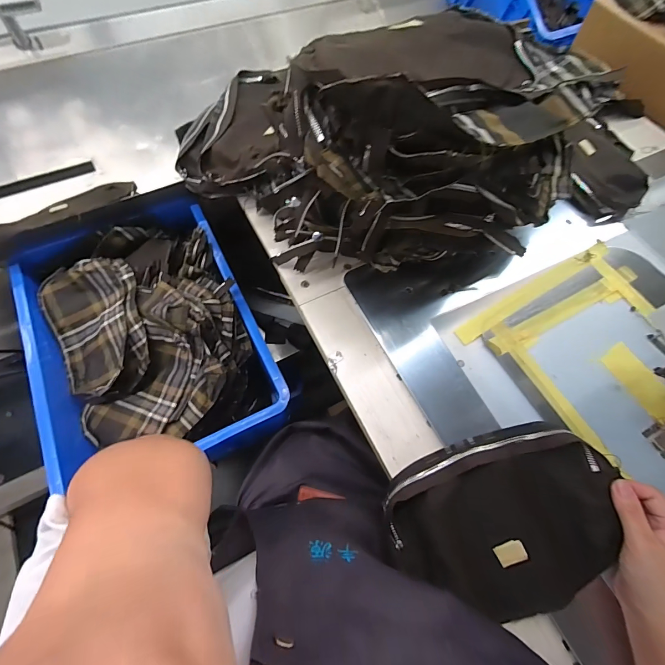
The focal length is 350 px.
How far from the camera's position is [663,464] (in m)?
0.396

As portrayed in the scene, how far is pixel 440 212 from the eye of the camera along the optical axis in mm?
425

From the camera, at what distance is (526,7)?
2.641ft

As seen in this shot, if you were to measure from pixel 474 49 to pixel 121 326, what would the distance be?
63.9cm

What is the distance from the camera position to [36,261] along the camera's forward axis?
65.5 centimetres

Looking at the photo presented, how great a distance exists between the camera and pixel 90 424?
598 millimetres

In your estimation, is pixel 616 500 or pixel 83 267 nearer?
pixel 616 500

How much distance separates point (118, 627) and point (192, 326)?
0.547 meters

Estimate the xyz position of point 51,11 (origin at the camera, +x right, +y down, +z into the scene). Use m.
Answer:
(-0.834, -0.952, 1.027)

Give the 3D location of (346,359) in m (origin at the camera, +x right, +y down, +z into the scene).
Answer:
(0.018, 0.035, 0.440)

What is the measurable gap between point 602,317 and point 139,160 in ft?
3.039

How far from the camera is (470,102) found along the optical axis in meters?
0.336

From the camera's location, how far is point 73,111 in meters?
0.713

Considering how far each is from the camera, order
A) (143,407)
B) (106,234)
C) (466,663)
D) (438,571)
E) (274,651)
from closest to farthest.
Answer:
(274,651), (466,663), (438,571), (143,407), (106,234)

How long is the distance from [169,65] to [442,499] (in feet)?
3.340

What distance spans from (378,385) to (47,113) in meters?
0.866

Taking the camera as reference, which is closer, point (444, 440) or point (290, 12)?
point (444, 440)

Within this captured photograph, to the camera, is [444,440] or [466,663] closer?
[466,663]

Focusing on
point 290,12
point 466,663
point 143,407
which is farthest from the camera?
point 290,12

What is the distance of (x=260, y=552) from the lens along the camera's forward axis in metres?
0.259

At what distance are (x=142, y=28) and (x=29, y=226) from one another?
54.1 centimetres

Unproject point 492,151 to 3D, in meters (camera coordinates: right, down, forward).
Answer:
(0.137, -0.155, 0.296)

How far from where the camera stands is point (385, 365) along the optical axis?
1.432 feet
